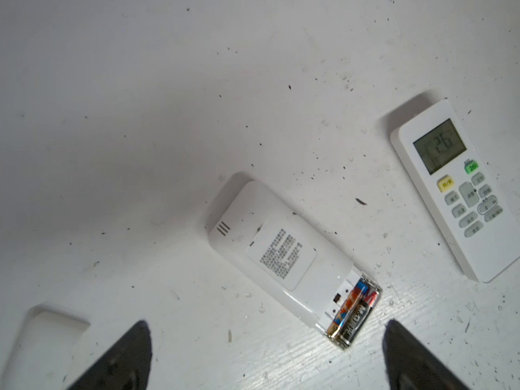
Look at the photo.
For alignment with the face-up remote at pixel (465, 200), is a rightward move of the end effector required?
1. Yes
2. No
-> 1. Yes
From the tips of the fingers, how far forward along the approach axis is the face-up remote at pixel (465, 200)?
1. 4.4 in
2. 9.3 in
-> 1. 4.4 in
